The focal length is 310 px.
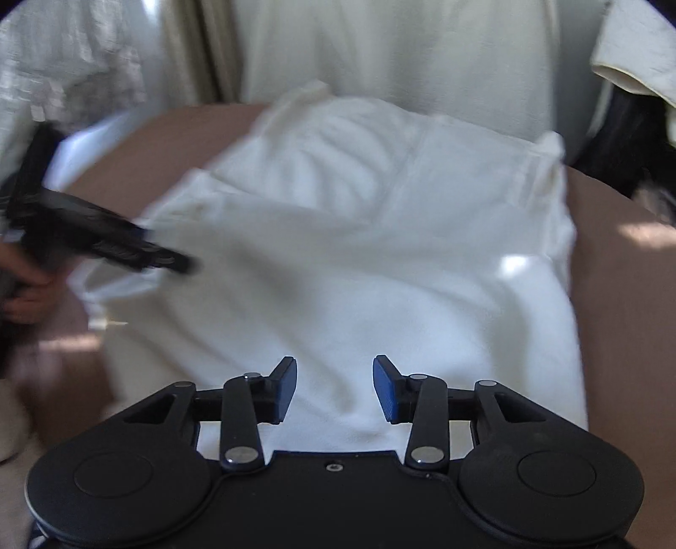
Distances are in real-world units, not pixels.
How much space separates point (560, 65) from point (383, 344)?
31.00 inches

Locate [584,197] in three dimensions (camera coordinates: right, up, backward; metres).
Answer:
(0.401, 0.148, -0.388)

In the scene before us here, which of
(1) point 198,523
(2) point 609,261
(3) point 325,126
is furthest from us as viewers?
(3) point 325,126

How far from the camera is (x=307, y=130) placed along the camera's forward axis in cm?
46.4

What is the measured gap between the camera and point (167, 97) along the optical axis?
1.02 m

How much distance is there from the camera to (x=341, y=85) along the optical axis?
702 mm

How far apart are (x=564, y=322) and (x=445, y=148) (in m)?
0.29

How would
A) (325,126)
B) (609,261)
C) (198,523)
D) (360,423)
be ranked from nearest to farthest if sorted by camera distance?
(198,523) < (360,423) < (609,261) < (325,126)

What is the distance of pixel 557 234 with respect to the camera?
0.970 feet

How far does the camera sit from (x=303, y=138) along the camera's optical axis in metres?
0.45

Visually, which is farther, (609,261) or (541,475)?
(609,261)

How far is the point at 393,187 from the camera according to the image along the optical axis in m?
0.37

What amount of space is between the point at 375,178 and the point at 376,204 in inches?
1.98

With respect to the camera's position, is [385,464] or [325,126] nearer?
[385,464]

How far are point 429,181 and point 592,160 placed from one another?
2.054 ft

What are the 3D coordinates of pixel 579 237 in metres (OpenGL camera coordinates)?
(0.342, 0.073, -0.350)

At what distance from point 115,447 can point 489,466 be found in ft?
0.25

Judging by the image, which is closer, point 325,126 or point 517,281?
point 517,281

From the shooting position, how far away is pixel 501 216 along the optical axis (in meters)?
0.32

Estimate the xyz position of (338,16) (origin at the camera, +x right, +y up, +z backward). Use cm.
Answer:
(1.1, 64.7, -56.0)

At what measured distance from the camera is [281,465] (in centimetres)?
5.6

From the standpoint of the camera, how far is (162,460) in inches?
2.01

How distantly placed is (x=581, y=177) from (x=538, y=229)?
261 millimetres
